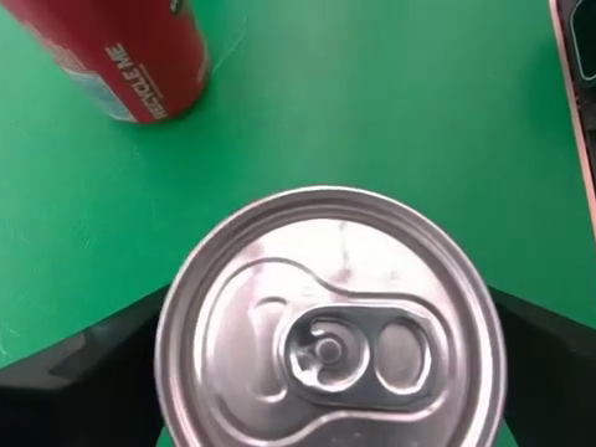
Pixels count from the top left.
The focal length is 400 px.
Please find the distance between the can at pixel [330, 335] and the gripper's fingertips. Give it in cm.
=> ~4.9 cm
